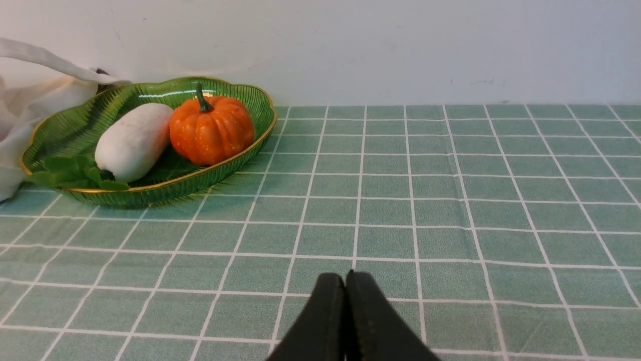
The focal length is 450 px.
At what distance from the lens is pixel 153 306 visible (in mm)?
336

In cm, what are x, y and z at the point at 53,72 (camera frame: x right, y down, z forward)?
(-36.1, -15.2, 59.6)

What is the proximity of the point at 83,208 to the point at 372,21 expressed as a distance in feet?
1.210

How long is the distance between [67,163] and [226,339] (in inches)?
9.60

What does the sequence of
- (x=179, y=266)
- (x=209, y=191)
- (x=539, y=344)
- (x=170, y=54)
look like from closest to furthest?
1. (x=539, y=344)
2. (x=179, y=266)
3. (x=209, y=191)
4. (x=170, y=54)

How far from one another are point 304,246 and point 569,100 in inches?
16.01

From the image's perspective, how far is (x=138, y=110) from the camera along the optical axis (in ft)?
1.562

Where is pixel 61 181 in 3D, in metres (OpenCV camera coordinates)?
(-0.242, -0.007, 0.412)

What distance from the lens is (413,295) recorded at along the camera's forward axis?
13.11 inches

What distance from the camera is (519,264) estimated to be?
1.160 ft

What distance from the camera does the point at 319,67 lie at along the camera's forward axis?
575 millimetres

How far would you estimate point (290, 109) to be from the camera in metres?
0.604

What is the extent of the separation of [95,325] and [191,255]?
3.35 inches

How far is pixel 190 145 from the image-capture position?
0.447 meters

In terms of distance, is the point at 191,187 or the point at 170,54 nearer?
the point at 191,187

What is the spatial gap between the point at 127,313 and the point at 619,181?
44.7 cm

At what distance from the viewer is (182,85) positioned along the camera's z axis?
564mm

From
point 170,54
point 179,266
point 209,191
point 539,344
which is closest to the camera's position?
point 539,344

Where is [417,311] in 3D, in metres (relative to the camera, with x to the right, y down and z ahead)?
(0.062, 0.087, 0.321)

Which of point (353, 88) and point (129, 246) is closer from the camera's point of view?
point (129, 246)

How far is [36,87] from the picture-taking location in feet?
1.757

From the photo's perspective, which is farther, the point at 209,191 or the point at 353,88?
the point at 353,88

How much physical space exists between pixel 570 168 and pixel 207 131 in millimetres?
361
